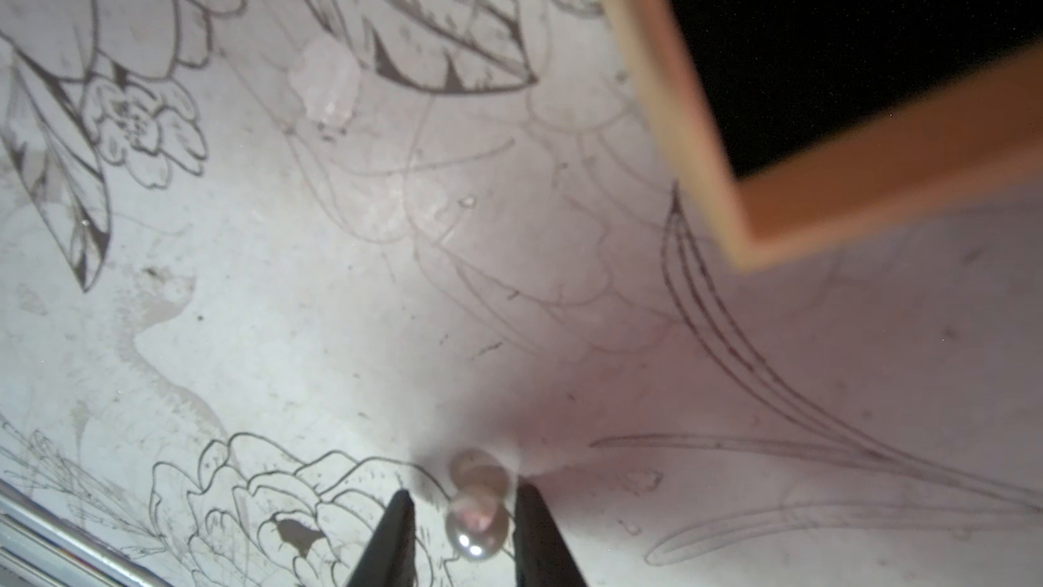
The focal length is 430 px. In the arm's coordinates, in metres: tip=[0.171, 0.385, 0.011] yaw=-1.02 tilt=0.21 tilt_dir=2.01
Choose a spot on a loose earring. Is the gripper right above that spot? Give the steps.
Loose earring: pixel (477, 531)
Spot straight below the gripper: (466, 516)
Offset right in the picture ≈ 0.003 m
Offset up in the picture ≈ -0.002 m
Picture right, in the arm's axes = (cos(yaw), sin(yaw)) = (cos(-1.02), sin(-1.02)) = (0.523, -0.852)
Picture up, in the arm's axes = (-sin(yaw), cos(yaw)) = (0.852, 0.523)
Move = offset right × picture right + offset up × picture up = 0.003 × (0.523, -0.852) + (-0.002) × (0.852, 0.523) = (0.000, -0.004) m
Target = tip + move = (0.171, 0.385) + (0.000, -0.004) = (0.171, 0.381) m
Distance to move = √(0.000² + (-0.004)²) = 0.004 m
Lined up (within 0.02 m)? 0.004 < 0.02, so yes
